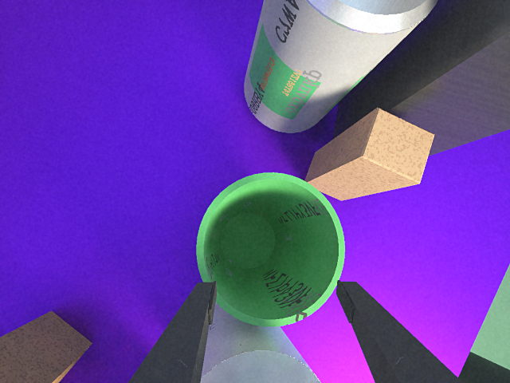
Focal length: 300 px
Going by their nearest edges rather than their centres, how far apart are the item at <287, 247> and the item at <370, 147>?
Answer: 25 mm.
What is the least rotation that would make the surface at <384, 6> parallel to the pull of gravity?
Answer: 90°.
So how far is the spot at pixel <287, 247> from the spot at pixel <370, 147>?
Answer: 86 mm.
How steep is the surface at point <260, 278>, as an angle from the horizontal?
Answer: 77°.
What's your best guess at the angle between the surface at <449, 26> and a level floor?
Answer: 90°.
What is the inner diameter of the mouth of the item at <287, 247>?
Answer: 59 mm.
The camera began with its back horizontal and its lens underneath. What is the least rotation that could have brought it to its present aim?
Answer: 11°.
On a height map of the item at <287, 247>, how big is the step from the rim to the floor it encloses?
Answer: 82 mm.
